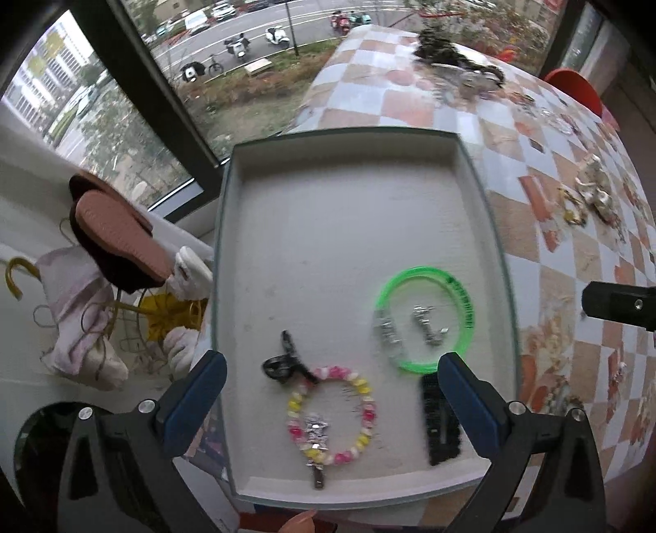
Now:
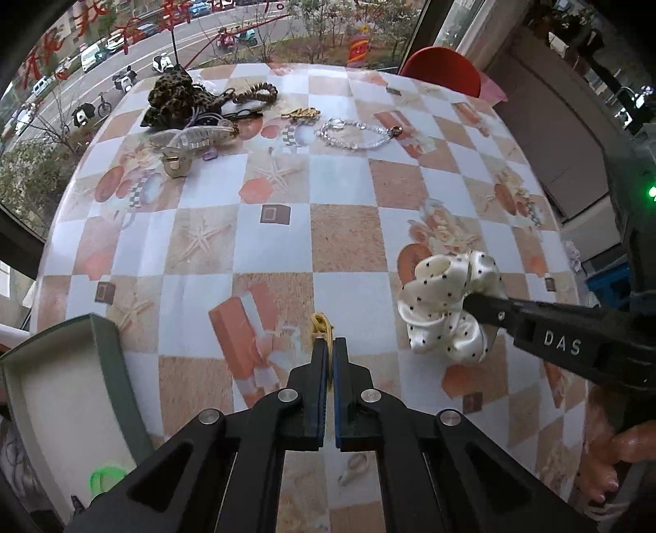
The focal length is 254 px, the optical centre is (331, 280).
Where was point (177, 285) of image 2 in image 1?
[494, 156]
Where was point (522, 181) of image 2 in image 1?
[637, 188]
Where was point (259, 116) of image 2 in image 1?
[500, 87]
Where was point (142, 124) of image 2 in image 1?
[415, 53]
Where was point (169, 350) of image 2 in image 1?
[494, 188]
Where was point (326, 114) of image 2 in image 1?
[537, 103]
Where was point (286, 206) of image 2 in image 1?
[540, 144]
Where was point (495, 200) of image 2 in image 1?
[624, 191]
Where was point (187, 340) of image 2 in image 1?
[507, 187]
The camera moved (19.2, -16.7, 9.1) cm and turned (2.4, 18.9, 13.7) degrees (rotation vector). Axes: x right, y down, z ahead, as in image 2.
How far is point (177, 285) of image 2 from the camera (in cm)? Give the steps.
In image 1: (494, 156)
Lens distortion: too large to triangulate
Estimated depth ≈ 17.8 cm
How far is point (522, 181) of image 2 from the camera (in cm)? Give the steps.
In image 1: (637, 188)
Lens distortion: too large to triangulate
Estimated depth ≈ 30.0 cm
